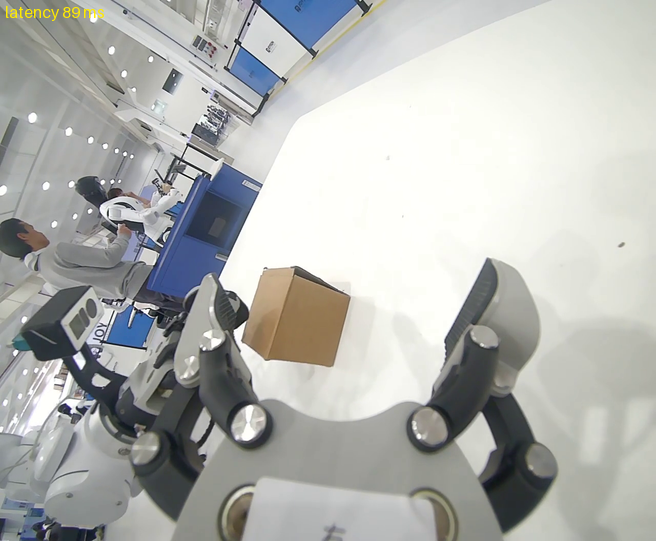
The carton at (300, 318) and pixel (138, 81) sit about 673.3 centimeters from each other.
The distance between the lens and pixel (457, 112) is 27.0 centimeters.
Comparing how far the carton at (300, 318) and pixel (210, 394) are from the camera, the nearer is pixel (210, 394).
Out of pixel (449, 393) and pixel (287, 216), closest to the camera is pixel (449, 393).
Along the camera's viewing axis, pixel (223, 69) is 439.7 centimeters out.
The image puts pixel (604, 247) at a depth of 14.3 centimeters.
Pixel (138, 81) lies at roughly 438.9 centimeters from the camera.
